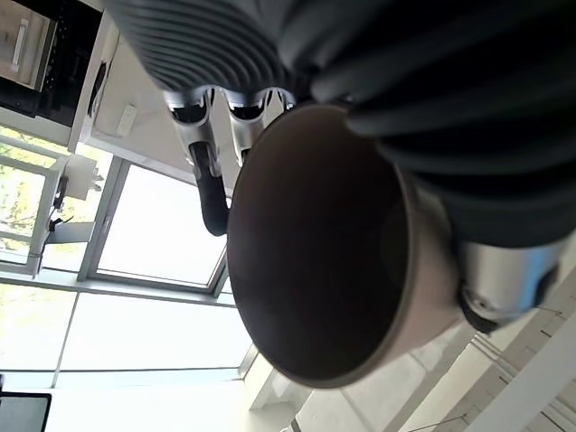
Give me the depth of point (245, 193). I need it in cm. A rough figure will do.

12 cm

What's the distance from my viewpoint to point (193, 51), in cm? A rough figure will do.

9 cm

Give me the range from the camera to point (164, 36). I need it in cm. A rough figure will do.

8 cm

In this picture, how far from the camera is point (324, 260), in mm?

139 mm

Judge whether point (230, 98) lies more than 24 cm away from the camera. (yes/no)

no

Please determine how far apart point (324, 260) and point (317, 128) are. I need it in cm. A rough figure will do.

7 cm

